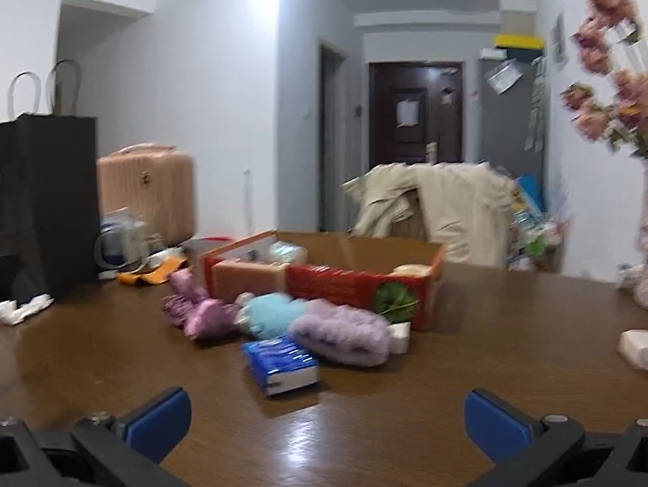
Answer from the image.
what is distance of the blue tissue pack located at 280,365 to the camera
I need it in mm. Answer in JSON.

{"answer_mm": 379}

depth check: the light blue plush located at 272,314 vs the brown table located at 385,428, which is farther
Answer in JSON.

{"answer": "light blue plush"}

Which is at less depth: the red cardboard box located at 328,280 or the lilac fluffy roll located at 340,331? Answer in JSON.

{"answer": "lilac fluffy roll"}

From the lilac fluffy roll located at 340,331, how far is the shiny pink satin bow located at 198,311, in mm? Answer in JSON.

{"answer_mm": 173}

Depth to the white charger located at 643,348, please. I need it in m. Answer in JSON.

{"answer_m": 0.385}

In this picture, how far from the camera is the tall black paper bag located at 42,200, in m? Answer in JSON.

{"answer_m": 0.575}

